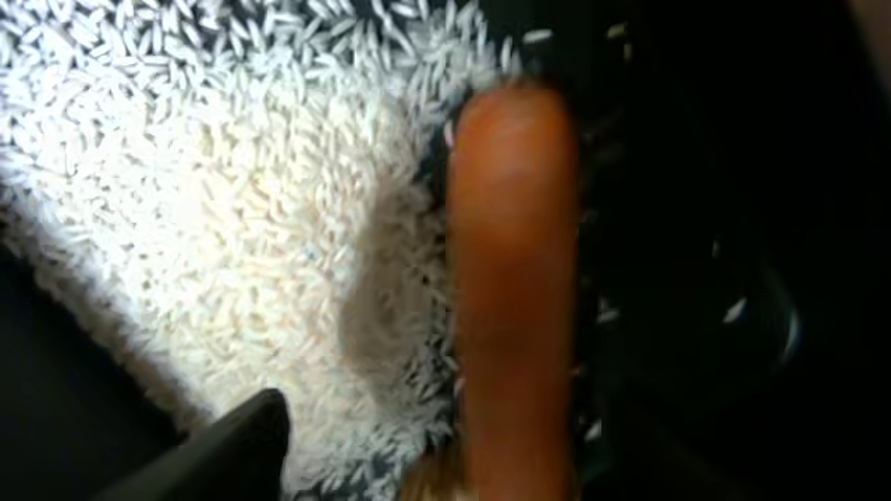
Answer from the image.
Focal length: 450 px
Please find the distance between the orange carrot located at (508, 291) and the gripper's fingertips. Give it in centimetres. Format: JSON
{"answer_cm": 2.9}
